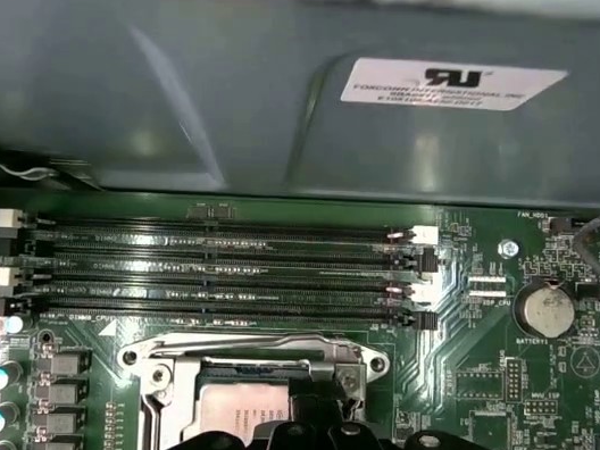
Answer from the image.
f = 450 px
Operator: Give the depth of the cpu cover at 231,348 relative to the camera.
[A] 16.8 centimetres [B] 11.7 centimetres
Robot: [A] 16.8 centimetres
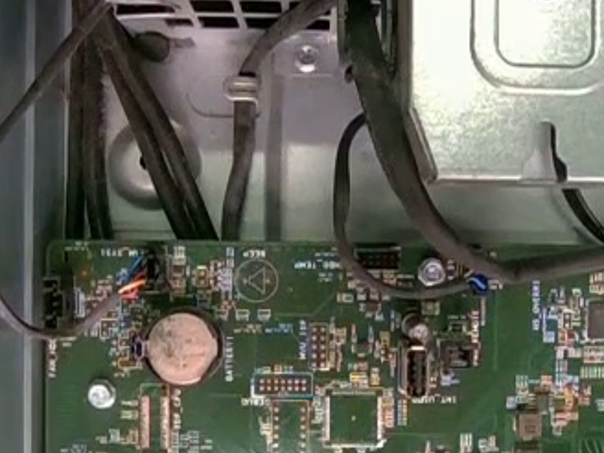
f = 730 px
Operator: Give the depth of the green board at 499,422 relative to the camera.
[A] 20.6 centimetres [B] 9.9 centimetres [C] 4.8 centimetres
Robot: [A] 20.6 centimetres
